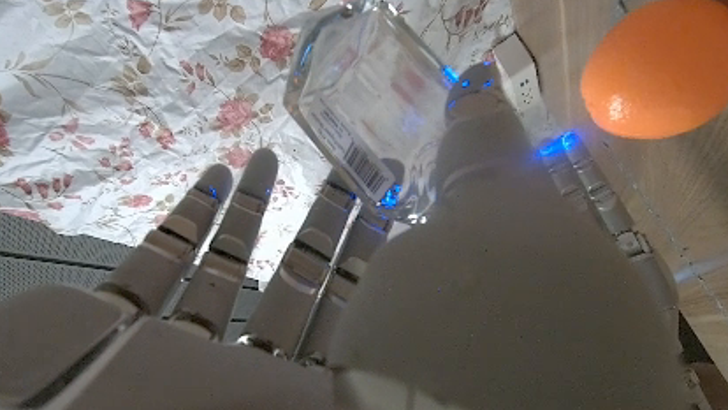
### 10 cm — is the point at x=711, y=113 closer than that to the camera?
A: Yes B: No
B: No

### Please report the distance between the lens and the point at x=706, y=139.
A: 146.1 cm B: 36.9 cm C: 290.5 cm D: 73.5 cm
B: 36.9 cm

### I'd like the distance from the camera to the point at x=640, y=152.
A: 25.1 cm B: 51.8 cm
B: 51.8 cm

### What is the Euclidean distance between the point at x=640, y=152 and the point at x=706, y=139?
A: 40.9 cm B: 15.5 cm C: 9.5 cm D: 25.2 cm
B: 15.5 cm

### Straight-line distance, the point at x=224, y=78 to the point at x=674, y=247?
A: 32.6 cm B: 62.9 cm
B: 62.9 cm

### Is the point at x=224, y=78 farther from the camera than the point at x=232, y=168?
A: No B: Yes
A: No

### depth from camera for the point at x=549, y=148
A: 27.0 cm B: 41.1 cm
B: 41.1 cm

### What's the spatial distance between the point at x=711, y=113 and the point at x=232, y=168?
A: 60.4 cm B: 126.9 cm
A: 60.4 cm

